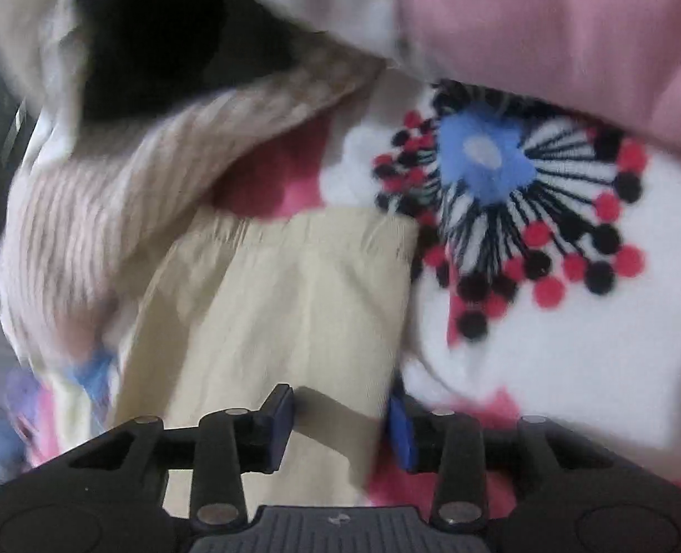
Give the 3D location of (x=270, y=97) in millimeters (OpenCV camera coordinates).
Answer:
(-31, -79, 169)

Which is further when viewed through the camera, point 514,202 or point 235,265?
point 235,265

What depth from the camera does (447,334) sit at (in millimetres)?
132

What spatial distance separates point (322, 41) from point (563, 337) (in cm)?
14.1

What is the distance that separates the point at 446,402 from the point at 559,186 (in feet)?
0.253

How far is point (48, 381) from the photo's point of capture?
43.6 centimetres

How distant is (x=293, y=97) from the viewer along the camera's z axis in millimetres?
171

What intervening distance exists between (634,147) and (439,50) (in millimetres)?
64

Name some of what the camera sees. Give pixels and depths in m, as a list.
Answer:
- cream fabric strip (288, 303): 0.166 m

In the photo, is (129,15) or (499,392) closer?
(499,392)

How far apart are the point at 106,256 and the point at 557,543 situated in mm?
266

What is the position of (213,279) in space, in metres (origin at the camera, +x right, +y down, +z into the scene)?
(-0.066, 0.001, 0.207)

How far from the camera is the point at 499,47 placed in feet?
0.264

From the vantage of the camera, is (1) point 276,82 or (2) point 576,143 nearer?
(2) point 576,143

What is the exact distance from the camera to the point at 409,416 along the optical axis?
0.316 feet

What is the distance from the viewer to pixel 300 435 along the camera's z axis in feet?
0.460

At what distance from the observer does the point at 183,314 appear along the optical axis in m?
0.209

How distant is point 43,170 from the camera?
0.221m
